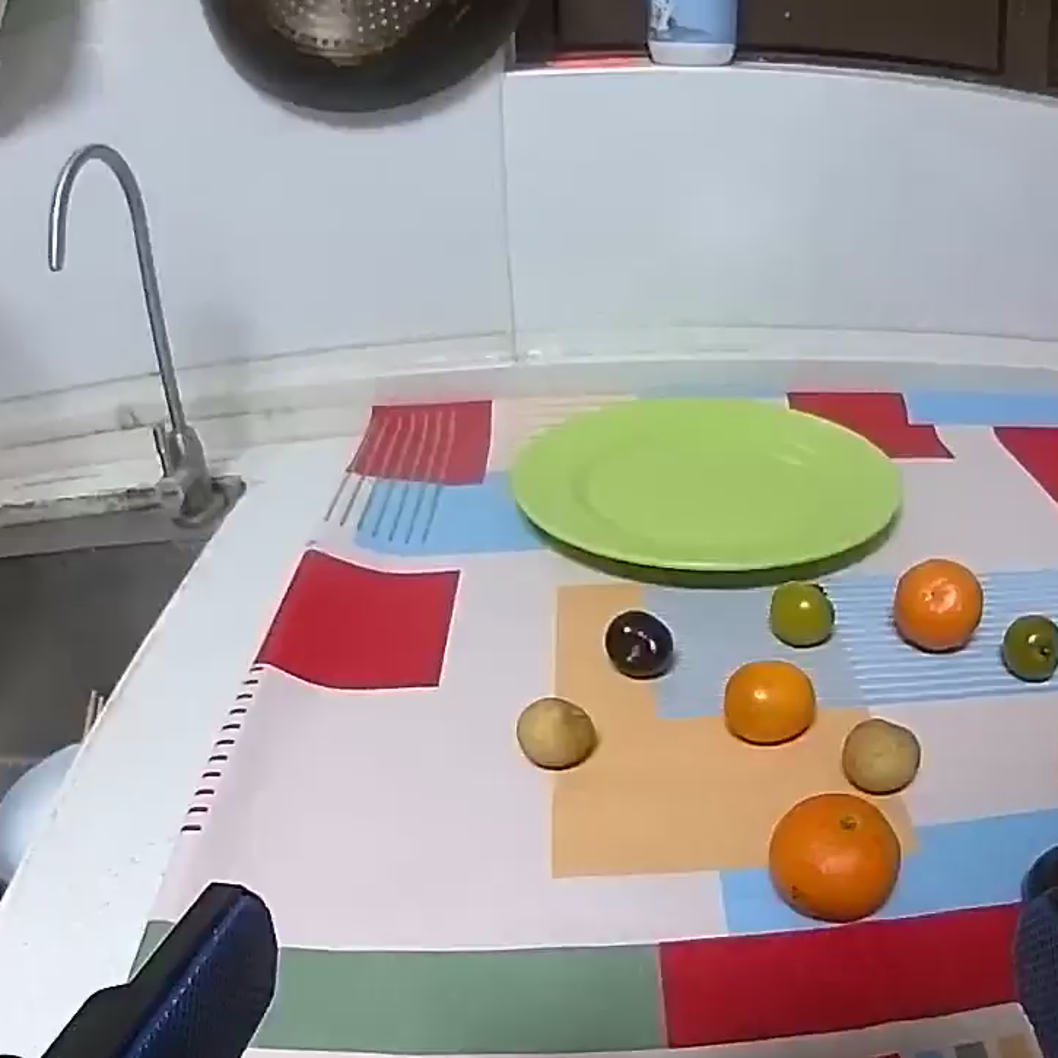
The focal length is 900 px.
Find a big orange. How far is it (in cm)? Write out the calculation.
Pixel: (829, 848)
Endpoints: (769, 857), (899, 857)
Apparent size = 899 - 769 = 130 px
Actual size ≈ 4.0 cm
Depth = focal length × actual size / apparent size = 900 × 4.0 / 130 = 27.7 cm
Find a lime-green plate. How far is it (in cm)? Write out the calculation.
Pixel: (699, 486)
Endpoints: (512, 485), (899, 485)
Apparent size = 899 - 512 = 387 px
Actual size ≈ 21.6 cm
Depth = focal length × actual size / apparent size = 900 × 21.6 / 387 = 50.2 cm
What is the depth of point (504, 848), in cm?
29.8
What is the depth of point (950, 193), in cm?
54.1
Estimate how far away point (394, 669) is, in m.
0.379
